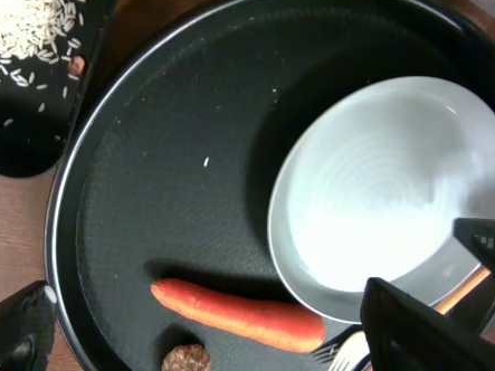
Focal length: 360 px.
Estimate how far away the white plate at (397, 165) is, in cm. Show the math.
Real span: about 19.0 cm
Opposite edges: (322, 313), (455, 85)
Span in pixels = sqrt((455 - 322)^2 + (313 - 85)^2) = 264 px
Distance from the camera = focal length * real span / span in pixels = 360 * 19.0 / 264 = 25.9 cm
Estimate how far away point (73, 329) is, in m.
0.237
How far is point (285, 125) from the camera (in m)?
0.248
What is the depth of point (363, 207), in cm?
27.2
